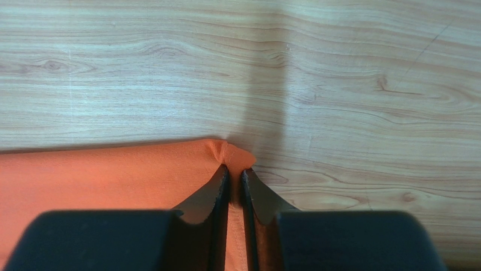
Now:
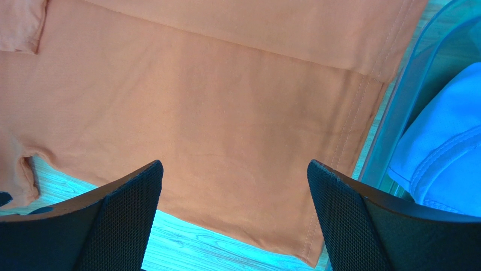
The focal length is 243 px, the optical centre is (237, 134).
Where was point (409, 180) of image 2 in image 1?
out of view
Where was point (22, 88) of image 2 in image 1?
out of view
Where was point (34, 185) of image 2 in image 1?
out of view
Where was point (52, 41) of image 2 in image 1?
out of view
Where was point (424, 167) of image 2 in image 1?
out of view
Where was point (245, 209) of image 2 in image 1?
out of view
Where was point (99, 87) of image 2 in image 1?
out of view
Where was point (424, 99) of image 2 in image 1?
out of view
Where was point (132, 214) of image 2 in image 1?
on the gripper
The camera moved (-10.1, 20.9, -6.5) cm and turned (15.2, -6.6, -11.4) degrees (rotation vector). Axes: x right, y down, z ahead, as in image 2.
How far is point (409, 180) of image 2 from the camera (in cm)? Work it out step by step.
Match in image 1: out of view, so can't triangulate
Depth by eye ≈ 19.5 cm
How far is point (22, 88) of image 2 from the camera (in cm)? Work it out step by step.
Match in image 1: out of view, so can't triangulate
Depth by eye ≈ 31.1 cm
